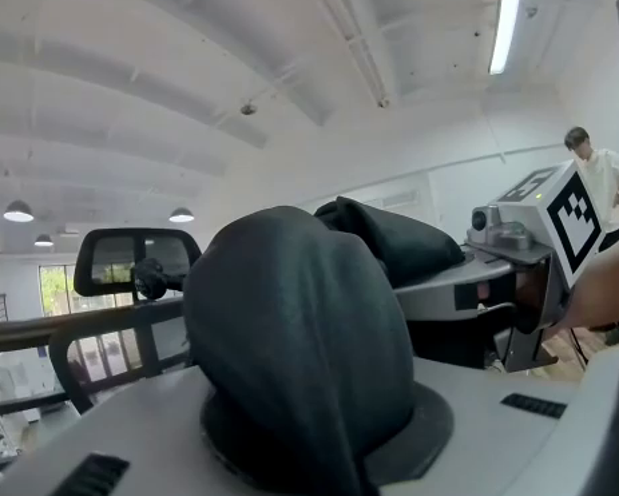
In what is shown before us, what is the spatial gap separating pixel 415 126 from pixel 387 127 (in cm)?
46.4

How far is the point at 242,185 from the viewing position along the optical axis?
4574mm

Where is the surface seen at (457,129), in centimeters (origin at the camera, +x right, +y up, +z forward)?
(226.8, 181.1, 236.0)

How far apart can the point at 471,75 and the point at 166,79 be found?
4.603 metres

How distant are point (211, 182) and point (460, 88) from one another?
232.79 inches

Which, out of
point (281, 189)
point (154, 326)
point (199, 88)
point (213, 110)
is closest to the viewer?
point (154, 326)

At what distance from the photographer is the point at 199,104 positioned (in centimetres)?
270.8

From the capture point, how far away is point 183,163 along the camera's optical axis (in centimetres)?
394.3

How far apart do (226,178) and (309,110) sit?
110.98 inches

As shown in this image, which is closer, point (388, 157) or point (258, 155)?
point (388, 157)

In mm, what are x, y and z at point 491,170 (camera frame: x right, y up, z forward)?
(2655, 1111, 2204)

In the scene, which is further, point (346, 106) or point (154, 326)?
point (346, 106)

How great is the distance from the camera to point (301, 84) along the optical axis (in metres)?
2.575

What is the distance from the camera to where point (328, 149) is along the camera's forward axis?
3460mm

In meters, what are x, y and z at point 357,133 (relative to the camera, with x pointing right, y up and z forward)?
(0.833, 2.011, 3.159)

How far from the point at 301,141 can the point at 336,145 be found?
30.42 inches

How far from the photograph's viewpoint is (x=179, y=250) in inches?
21.58

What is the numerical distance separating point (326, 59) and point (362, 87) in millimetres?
834

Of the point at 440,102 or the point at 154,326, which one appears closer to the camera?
the point at 154,326

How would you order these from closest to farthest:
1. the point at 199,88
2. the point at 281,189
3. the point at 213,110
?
the point at 199,88 → the point at 213,110 → the point at 281,189

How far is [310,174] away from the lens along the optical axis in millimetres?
3695

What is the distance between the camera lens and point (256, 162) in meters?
4.309

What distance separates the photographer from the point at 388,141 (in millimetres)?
2927
